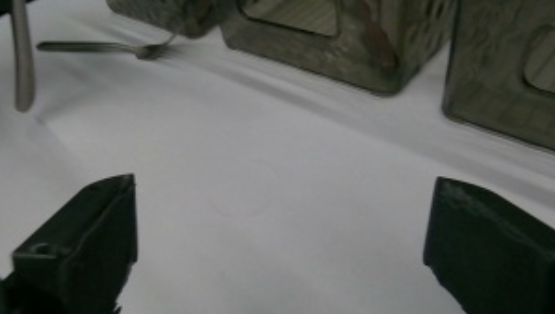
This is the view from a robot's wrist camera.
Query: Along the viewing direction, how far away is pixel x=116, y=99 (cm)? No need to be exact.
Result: 30
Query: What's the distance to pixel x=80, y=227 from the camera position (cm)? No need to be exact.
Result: 7
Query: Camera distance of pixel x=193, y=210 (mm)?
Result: 207
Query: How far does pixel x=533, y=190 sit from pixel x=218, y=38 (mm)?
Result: 248
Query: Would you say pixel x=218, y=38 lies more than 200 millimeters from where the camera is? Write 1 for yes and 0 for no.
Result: 1
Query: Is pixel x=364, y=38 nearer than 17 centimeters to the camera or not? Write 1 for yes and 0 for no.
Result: 0
